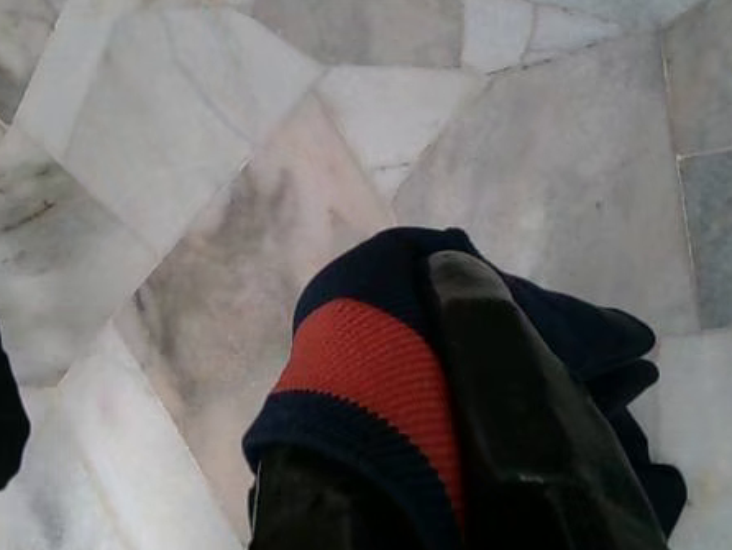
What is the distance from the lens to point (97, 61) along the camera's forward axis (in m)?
0.92

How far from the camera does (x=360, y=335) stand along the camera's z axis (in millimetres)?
67

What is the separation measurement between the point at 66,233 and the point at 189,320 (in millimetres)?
236

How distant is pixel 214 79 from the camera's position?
86.1 cm

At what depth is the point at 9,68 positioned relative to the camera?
3.168 feet

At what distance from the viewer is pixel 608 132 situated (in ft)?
2.33

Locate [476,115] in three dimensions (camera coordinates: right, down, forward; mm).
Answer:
(122, -176, 752)

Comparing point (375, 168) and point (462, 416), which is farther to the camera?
point (375, 168)

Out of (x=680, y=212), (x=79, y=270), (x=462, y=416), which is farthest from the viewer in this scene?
(x=79, y=270)

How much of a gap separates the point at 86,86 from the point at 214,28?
0.21 metres

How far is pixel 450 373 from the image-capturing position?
6.5 cm

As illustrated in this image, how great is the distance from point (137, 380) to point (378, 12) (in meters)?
0.54

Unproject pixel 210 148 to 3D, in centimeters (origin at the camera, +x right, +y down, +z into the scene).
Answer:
(-19.8, -16.0, 83.7)

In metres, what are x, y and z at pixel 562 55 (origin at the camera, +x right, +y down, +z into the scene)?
(0.213, -0.240, 0.746)

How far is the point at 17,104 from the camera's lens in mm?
945

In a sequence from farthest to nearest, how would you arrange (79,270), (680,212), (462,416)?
(79,270) > (680,212) > (462,416)

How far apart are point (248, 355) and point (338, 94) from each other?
13.00 inches

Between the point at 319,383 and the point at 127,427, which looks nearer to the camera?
the point at 319,383

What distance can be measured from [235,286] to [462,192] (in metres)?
0.28

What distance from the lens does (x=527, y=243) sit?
702mm

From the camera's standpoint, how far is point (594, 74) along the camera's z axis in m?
0.73

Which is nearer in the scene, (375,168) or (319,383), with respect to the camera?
(319,383)

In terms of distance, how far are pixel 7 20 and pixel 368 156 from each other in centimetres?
65.6
